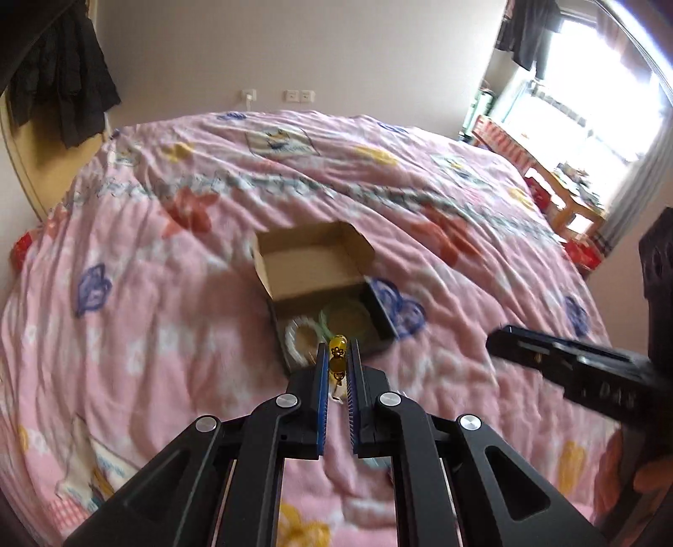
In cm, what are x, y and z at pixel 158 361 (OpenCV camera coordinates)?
(-24.2, 9.9, 28.6)

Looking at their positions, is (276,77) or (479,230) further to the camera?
(276,77)

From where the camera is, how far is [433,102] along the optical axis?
54.30 inches

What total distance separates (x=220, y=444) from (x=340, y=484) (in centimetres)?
27.4

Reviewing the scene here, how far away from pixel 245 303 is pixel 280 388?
0.13 m

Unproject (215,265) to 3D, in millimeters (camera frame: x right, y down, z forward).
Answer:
(-198, -40, 395)

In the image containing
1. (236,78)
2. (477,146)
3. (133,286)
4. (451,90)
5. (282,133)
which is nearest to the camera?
(133,286)

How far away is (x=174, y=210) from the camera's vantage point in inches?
17.66

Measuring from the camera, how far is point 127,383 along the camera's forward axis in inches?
10.00

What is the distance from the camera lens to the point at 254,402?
28.5 cm

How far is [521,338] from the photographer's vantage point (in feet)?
0.39

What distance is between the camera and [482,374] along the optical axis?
34.6 centimetres

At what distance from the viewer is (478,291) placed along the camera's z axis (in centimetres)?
43.8

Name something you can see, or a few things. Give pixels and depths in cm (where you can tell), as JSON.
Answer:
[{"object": "yellow bead bracelet", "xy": [337, 349]}, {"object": "open black box", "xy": [380, 307], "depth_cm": 35.5}]

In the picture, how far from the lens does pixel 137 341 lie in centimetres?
29.1

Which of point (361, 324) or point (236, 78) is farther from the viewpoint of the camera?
point (236, 78)

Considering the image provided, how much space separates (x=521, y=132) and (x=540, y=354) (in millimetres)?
2492

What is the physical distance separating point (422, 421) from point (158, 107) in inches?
84.28
